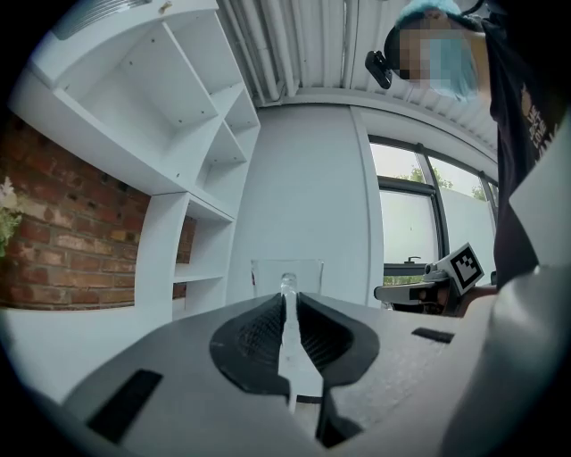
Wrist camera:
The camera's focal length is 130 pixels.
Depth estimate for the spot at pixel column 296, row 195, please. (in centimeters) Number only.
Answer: 95.5
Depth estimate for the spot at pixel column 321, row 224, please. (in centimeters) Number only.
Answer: 88.2
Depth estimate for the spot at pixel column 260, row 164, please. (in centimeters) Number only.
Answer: 107.2
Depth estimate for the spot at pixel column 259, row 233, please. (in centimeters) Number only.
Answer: 92.9
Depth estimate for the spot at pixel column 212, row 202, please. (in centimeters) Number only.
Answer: 44.8
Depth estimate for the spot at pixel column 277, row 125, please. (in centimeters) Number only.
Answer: 117.8
